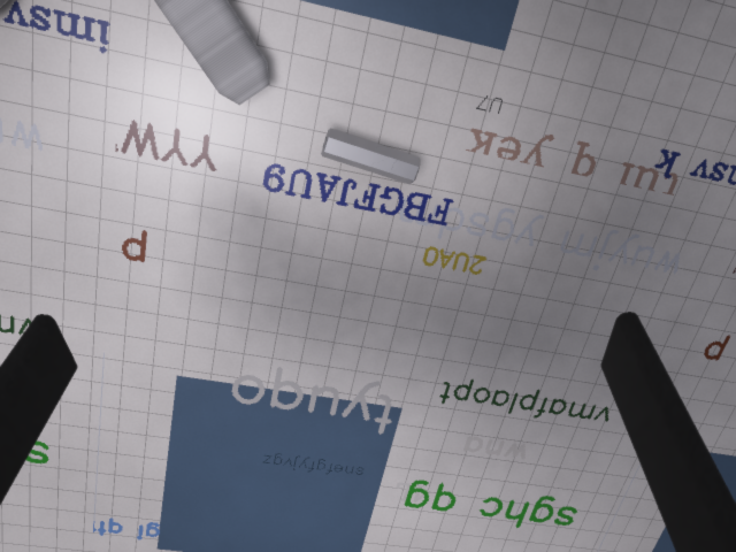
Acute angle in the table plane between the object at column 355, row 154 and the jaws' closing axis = 20°
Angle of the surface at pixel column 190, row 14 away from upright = 90°
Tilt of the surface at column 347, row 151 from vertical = 90°
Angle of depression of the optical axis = 67°
